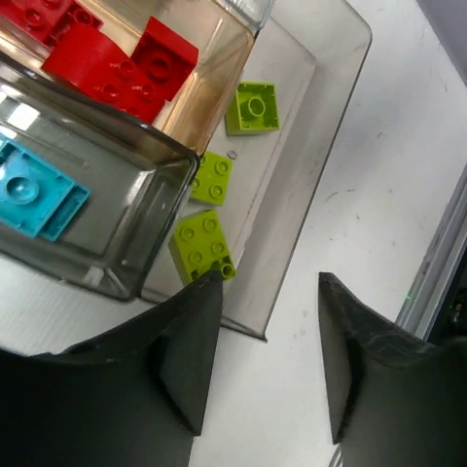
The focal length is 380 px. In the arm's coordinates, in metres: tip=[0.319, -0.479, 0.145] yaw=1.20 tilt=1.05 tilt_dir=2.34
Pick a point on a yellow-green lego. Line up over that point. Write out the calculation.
Yellow-green lego: at (197, 245)
Going straight down, the gripper lands at: (165, 265)
Offset right in the picture ≈ 0.014 m
Offset up in the picture ≈ 0.013 m
Picture right, in the arm's axes = (cos(yaw), sin(yaw)) = (cos(1.20), sin(1.20)) = (0.362, 0.932)
Picture up, in the arm's axes = (-sin(yaw), cos(yaw)) = (-0.932, 0.362)
Move = offset right · picture right + offset up · picture up = 0.014 · (0.362, 0.932) + 0.013 · (-0.932, 0.362) = (-0.007, 0.018) m
Target = tip + move = (0.319, -0.479) + (-0.007, 0.018) = (0.312, -0.461) m
Distance to move = √((-0.007)² + 0.018²) = 0.019 m
Lined up before moving (within 0.02 m)? 0.019 < 0.02, so yes
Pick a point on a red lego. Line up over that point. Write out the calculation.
Red lego: at (163, 53)
Going straight down, the gripper lands at: (165, 265)
Offset right in the picture ≈ -0.014 m
Offset up in the picture ≈ 0.120 m
Picture right, in the arm's axes = (cos(yaw), sin(yaw)) = (cos(1.20), sin(1.20)) = (0.362, 0.932)
Picture up, in the arm's axes = (-sin(yaw), cos(yaw)) = (-0.932, 0.362)
Move = offset right · picture right + offset up · picture up = -0.014 · (0.362, 0.932) + 0.120 · (-0.932, 0.362) = (-0.117, 0.030) m
Target = tip + move = (0.319, -0.479) + (-0.117, 0.030) = (0.202, -0.449) m
Distance to move = √((-0.117)² + 0.030²) = 0.121 m
Lined up before moving (within 0.02 m)? 0.121 ≥ 0.02, so no
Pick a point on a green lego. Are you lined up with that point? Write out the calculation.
Green lego: at (252, 114)
Going straight down, the gripper lands at: (165, 265)
Offset right in the picture ≈ 0.048 m
Offset up in the picture ≈ 0.100 m
Picture right, in the arm's axes = (cos(yaw), sin(yaw)) = (cos(1.20), sin(1.20)) = (0.362, 0.932)
Picture up, in the arm's axes = (-sin(yaw), cos(yaw)) = (-0.932, 0.362)
Move = offset right · picture right + offset up · picture up = 0.048 · (0.362, 0.932) + 0.100 · (-0.932, 0.362) = (-0.076, 0.081) m
Target = tip + move = (0.319, -0.479) + (-0.076, 0.081) = (0.243, -0.398) m
Distance to move = √((-0.076)² + 0.081²) = 0.111 m
Lined up (within 0.02 m)? 0.111 ≥ 0.02, so no
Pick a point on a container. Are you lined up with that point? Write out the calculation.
Container: at (102, 148)
Going straight down, the gripper lands at: (165, 265)
Offset right in the picture ≈ -0.040 m
Offset up in the picture ≈ 0.070 m
Picture right, in the arm's axes = (cos(yaw), sin(yaw)) = (cos(1.20), sin(1.20)) = (0.362, 0.932)
Picture up, in the arm's axes = (-sin(yaw), cos(yaw)) = (-0.932, 0.362)
Move = offset right · picture right + offset up · picture up = -0.040 · (0.362, 0.932) + 0.070 · (-0.932, 0.362) = (-0.080, -0.012) m
Target = tip + move = (0.319, -0.479) + (-0.080, -0.012) = (0.239, -0.491) m
Distance to move = √((-0.080)² + (-0.012)²) = 0.081 m
Lined up (within 0.02 m)? 0.081 ≥ 0.02, so no
